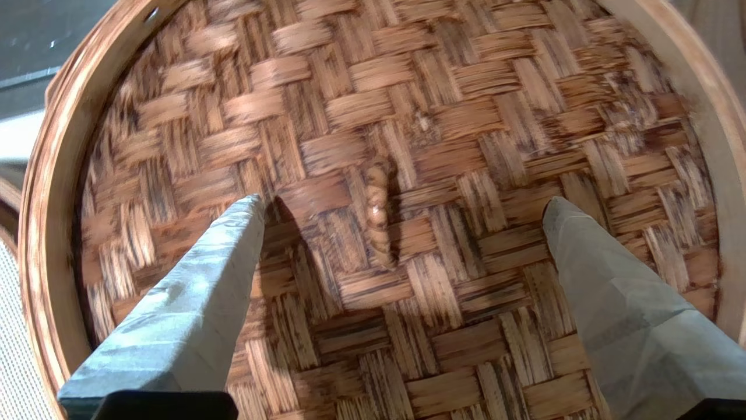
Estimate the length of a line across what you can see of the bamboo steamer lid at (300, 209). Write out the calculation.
Actual size ~ 24.9 cm
Edges: (77, 209), (715, 209)
Apparent size = 715 - 77 = 638 px
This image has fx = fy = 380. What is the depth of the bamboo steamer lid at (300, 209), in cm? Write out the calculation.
Depth = focal length * actual size / apparent size = 380 * 24.9 / 638 = 14.8 cm
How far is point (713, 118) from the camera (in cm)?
14.0
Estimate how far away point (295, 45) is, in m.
0.150
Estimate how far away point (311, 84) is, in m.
0.147
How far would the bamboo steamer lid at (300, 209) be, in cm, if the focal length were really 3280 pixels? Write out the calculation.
Depth = focal length * actual size / apparent size = 3280 * 24.9 / 638 = 128.0 cm
